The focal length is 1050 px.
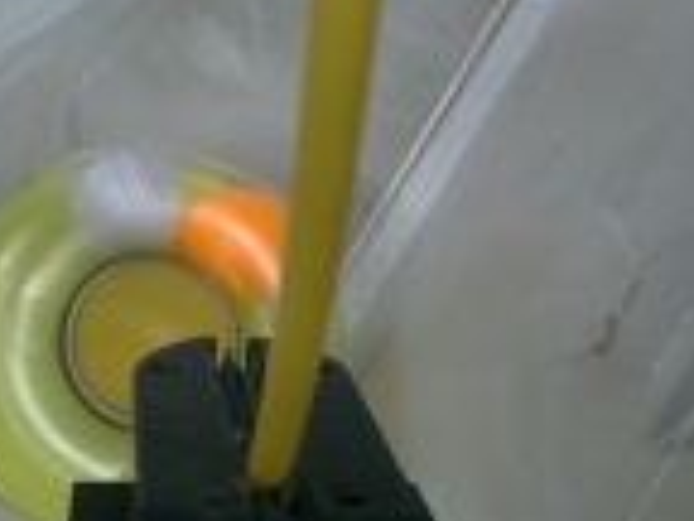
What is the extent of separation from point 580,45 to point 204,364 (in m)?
0.16

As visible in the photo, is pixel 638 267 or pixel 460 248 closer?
pixel 638 267

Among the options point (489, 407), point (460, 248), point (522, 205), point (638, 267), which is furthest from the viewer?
point (460, 248)

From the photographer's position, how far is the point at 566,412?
0.15 metres

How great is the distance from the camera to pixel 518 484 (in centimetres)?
15.5

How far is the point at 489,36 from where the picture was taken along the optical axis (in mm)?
298

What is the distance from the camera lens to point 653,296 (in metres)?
0.15

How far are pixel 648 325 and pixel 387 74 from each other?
6.25 inches

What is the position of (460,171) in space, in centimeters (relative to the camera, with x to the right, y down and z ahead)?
(2.8, -2.3, 28.9)

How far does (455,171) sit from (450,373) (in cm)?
9.6

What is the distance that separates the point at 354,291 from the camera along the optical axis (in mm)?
287

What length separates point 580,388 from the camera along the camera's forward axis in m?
0.15

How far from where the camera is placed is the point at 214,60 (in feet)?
0.93

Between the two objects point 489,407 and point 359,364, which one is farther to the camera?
point 359,364

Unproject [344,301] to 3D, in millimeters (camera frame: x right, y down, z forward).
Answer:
(-2, 11, 286)

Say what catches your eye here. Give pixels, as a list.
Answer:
- thin yellow stick (330, 123)
- round yellow-green disc (21, 373)

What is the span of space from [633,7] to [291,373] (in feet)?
0.57

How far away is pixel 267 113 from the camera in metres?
0.28
